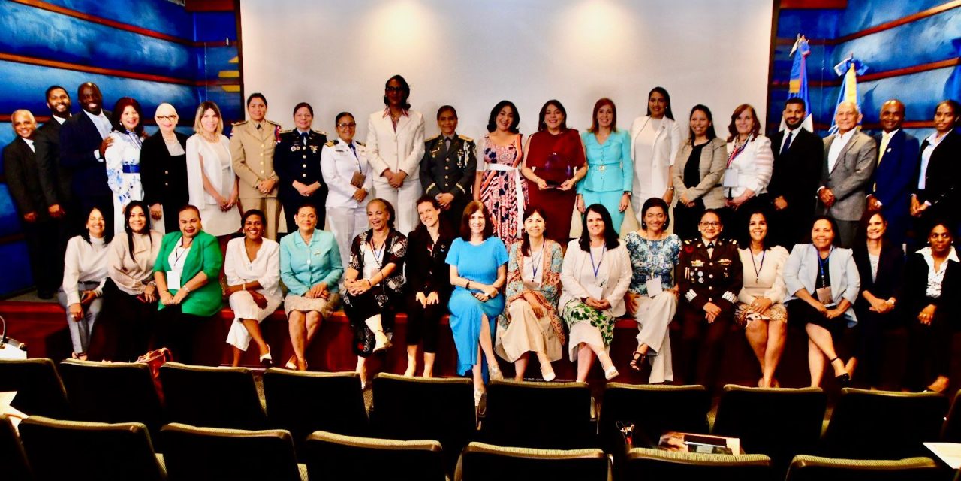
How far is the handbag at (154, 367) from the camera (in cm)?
341.5
